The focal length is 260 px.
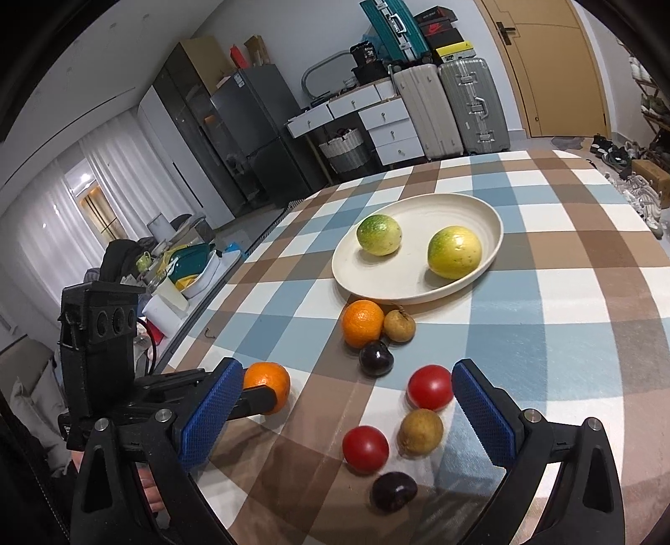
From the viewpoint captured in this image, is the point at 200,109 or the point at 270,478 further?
the point at 200,109

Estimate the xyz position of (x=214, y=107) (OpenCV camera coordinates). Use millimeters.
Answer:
(-1375, -1892, 1895)

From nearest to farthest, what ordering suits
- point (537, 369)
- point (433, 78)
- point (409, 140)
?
point (537, 369)
point (433, 78)
point (409, 140)

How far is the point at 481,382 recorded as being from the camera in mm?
84

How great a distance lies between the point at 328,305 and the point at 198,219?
1.885 meters

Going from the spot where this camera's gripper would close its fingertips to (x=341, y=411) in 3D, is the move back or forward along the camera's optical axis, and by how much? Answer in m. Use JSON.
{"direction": "forward", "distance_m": 0.055}

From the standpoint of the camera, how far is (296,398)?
0.211 meters

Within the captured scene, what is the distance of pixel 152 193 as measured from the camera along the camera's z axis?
254.3 cm

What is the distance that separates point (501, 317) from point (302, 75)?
284.2cm

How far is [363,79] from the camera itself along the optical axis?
4.889 feet

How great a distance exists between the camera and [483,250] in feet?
0.774

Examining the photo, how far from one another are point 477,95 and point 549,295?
5.796ft

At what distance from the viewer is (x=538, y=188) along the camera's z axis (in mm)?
277

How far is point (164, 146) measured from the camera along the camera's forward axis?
7.835 ft

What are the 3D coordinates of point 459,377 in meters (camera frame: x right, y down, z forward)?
(0.048, 0.037, 0.099)

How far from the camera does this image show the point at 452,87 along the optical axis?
47.43 inches

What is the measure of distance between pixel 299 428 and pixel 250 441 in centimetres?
5.5

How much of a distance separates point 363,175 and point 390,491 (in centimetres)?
221.0

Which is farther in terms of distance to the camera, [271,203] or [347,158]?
[271,203]

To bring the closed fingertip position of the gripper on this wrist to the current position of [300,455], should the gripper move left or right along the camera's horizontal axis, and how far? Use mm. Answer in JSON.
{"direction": "left", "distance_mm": 37}

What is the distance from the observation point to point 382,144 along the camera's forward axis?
1773 millimetres

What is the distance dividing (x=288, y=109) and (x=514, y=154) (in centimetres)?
240.7

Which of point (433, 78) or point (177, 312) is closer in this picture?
point (177, 312)

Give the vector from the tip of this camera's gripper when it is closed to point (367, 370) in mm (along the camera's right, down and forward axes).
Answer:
(15, 25, 61)

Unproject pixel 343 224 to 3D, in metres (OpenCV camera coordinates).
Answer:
(-0.006, -0.113, 0.433)

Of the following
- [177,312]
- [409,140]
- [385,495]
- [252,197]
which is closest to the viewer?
[385,495]

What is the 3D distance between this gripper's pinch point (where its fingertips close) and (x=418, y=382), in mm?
53
